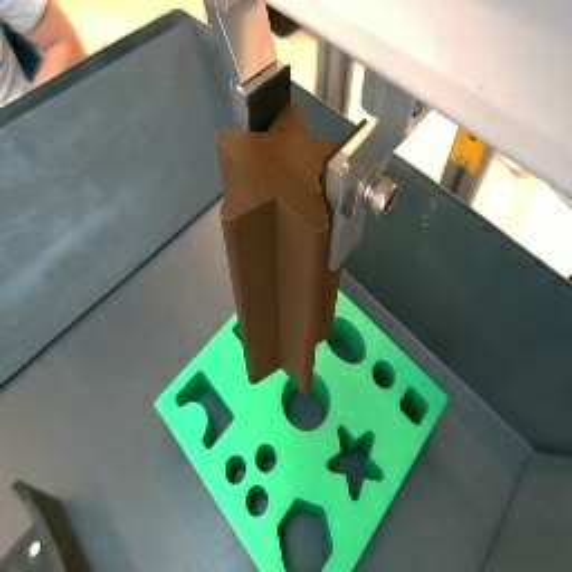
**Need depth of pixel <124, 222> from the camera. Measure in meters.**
0.497 m

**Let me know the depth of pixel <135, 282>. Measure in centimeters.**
50.9 cm

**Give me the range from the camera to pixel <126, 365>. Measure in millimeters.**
451 mm

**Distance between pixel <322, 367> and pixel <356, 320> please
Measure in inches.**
2.5 in

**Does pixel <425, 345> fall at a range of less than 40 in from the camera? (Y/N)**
Y

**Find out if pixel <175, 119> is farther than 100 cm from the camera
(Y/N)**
N

